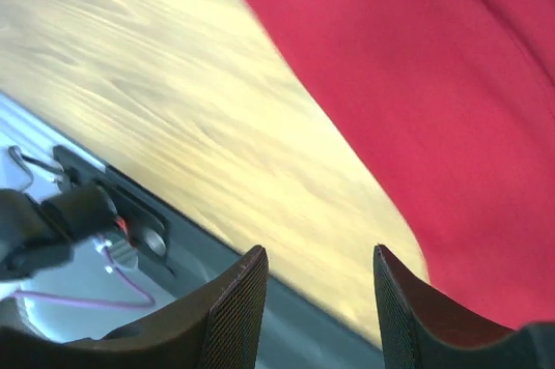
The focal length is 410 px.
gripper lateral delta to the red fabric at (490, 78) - 9.5 cm to the right
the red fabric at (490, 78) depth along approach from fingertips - 11.9 cm
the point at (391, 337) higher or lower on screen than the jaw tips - lower
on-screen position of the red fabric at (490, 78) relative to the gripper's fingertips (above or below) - above
